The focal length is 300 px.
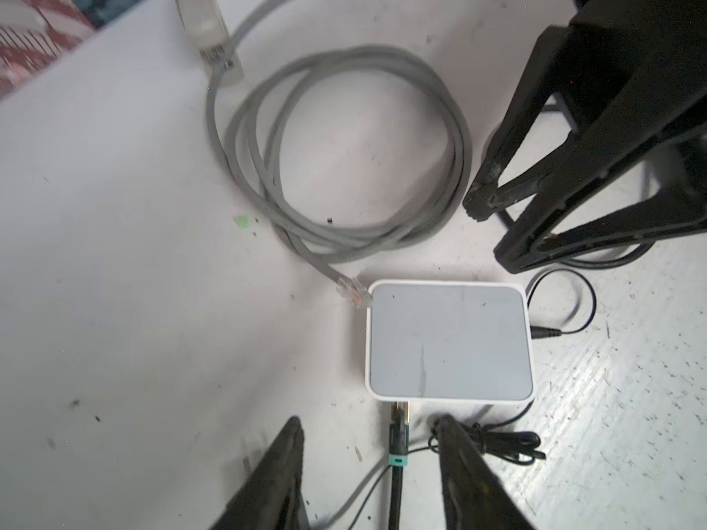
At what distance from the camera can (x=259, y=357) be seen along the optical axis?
211 mm

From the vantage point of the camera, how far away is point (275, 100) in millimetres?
266

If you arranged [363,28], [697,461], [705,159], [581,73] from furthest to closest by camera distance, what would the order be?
[363,28], [697,461], [581,73], [705,159]

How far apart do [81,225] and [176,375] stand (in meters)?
0.141

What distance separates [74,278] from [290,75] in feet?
0.760

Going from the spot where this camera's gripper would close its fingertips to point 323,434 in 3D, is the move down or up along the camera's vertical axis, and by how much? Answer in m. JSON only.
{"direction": "down", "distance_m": 0.054}

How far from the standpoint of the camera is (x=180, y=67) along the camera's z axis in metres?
0.282

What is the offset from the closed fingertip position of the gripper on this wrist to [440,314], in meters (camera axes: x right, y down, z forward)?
(0.052, -0.020, 0.094)

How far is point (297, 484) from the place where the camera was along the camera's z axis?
0.294 feet

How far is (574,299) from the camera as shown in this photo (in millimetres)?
207

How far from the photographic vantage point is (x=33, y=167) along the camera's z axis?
26.3 cm

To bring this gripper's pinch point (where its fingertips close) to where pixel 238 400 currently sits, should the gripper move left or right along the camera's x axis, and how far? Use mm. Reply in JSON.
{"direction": "left", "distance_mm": 80}

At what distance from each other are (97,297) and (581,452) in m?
0.348

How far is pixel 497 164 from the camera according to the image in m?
0.139

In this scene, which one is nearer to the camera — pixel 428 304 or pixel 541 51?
pixel 541 51

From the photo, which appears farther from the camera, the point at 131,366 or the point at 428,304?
the point at 131,366

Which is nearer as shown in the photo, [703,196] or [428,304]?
[703,196]

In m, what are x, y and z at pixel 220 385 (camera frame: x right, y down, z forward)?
(-0.089, 0.076, 0.208)

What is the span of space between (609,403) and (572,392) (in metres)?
0.025

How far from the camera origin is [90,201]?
0.251 m

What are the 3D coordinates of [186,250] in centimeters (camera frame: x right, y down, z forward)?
(-12.7, -1.0, 23.5)

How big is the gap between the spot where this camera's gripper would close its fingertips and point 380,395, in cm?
8.8

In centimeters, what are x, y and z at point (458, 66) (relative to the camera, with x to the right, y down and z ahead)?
(9.7, -17.0, 26.5)

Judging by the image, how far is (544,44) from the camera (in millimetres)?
123

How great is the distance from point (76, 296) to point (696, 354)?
0.442 metres

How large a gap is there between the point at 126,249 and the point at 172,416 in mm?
123

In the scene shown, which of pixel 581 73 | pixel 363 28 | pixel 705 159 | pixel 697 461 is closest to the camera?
pixel 705 159
